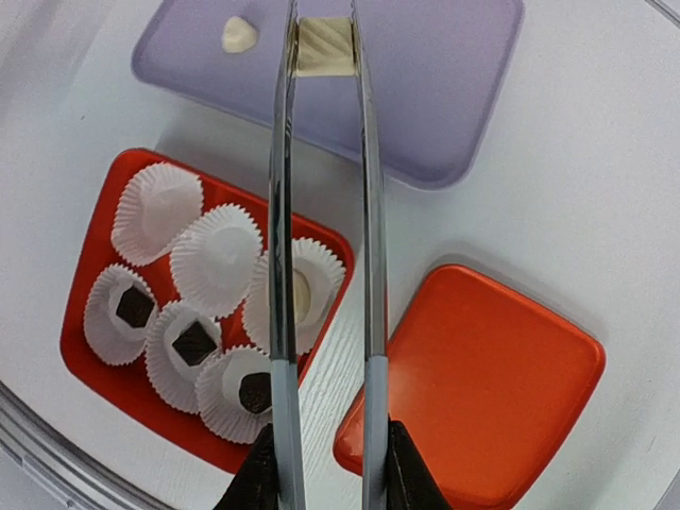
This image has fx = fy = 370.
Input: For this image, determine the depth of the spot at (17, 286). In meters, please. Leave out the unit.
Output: 0.293
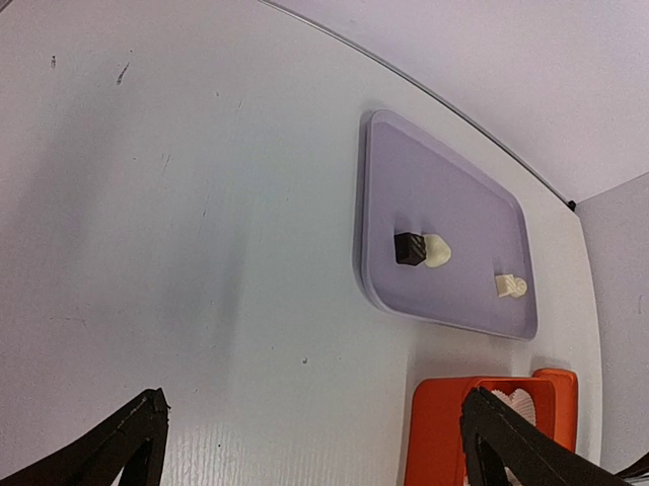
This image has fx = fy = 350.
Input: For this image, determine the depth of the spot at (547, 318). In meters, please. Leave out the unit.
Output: 0.442
